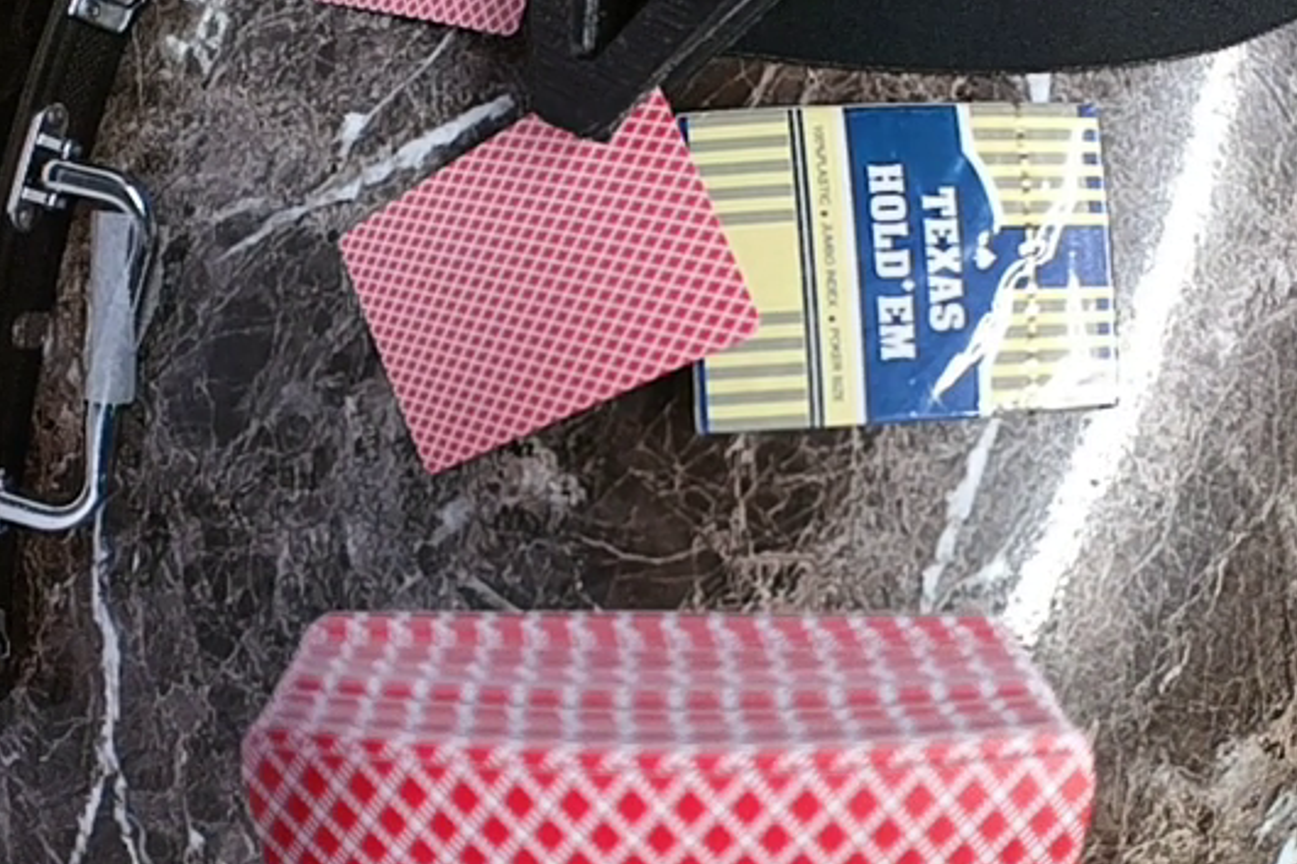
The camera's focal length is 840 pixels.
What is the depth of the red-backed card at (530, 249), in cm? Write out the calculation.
True span ≈ 6.2 cm
Edge pixels: (485, 144), (597, 403)
Span in pixels = √((597 - 485)² + (403 - 144)²) = 282 px
Distance = focal length × true span / span in pixels = 840 × 6.2 / 282 = 18.5 cm
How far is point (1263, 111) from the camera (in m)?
0.16
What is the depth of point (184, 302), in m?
0.20
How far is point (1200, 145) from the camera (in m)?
0.17
